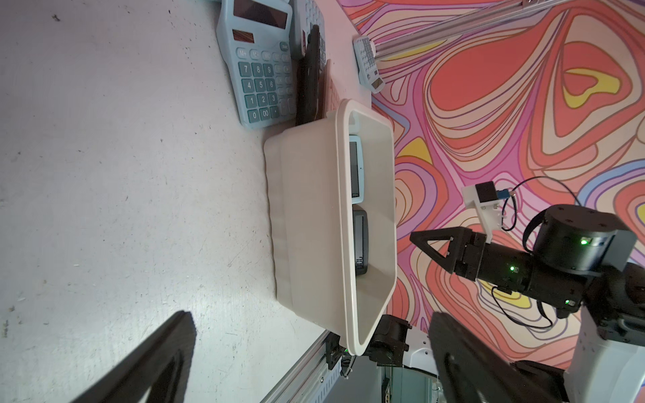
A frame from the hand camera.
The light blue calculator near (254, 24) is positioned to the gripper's left.
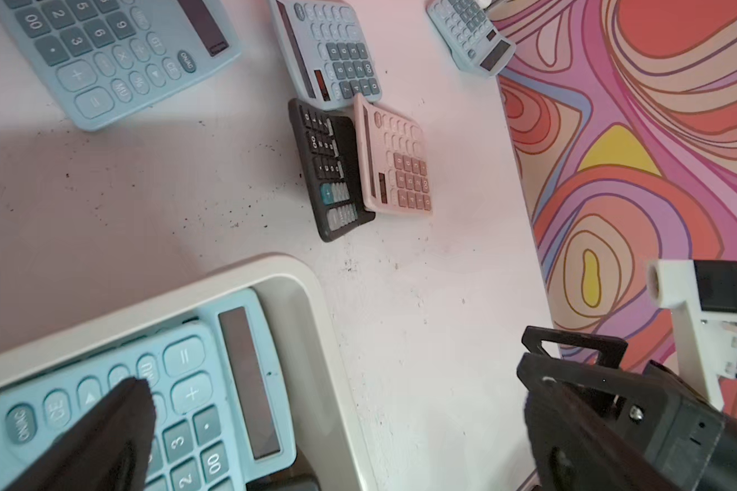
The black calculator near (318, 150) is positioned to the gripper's left.
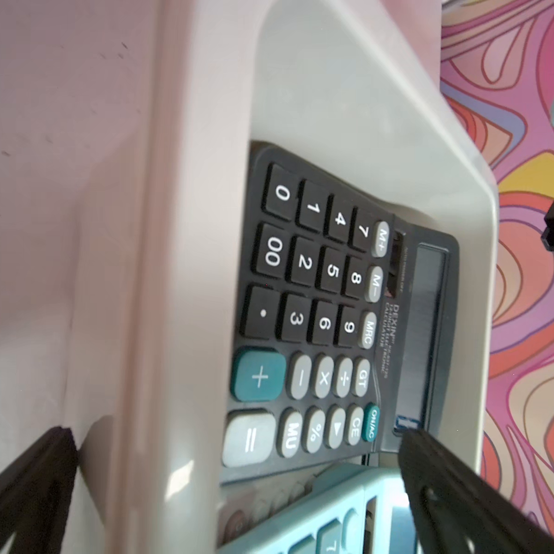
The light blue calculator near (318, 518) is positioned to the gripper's right.
